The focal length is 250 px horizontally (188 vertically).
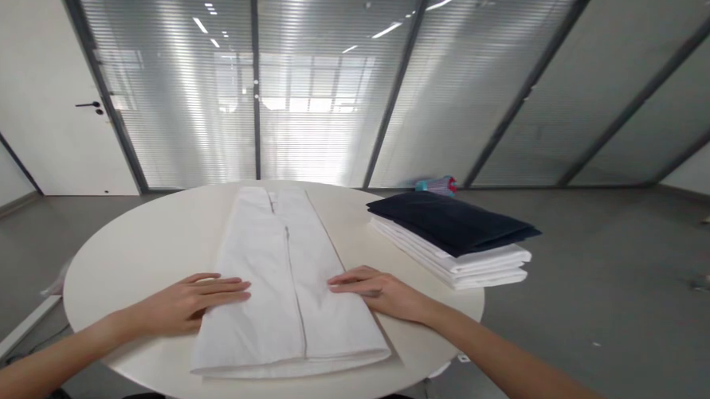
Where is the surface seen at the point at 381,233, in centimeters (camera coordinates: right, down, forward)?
(5.3, 10.1, 60.5)

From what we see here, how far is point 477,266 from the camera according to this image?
0.489 metres

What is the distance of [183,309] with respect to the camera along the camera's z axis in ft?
0.858

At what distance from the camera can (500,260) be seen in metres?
0.510

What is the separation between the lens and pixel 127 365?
0.673 ft

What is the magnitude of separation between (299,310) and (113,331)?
239 mm

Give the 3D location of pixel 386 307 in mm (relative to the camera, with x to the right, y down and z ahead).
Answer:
(41, 197, 360)

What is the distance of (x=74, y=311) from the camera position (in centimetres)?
25.0

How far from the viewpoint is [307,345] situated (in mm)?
280

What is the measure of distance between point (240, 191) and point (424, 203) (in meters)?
0.489

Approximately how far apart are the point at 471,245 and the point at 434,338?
0.192 m

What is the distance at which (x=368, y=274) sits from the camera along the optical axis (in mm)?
409

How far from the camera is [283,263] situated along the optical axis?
422 mm

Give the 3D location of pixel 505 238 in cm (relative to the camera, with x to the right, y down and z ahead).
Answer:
(22.4, 8.5, 48.9)

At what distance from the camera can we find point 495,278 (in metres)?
0.505
